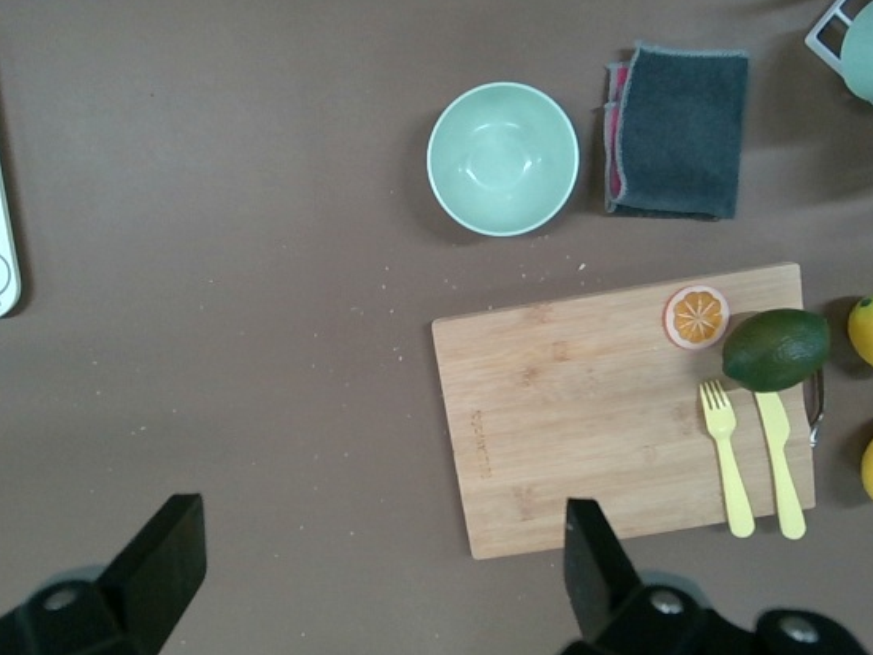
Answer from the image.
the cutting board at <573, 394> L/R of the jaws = right
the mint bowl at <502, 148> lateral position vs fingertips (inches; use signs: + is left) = -2.9
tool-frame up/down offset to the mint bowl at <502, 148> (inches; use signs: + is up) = 5.4
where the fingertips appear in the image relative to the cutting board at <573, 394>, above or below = below
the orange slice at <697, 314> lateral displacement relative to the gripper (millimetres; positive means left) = -248
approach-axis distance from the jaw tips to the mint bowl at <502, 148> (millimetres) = 373
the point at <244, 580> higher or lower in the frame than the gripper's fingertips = lower
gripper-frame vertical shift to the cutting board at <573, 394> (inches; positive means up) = -3.1
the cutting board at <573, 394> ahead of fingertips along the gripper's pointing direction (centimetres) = 38.4
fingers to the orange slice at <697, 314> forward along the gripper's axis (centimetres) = 37.3
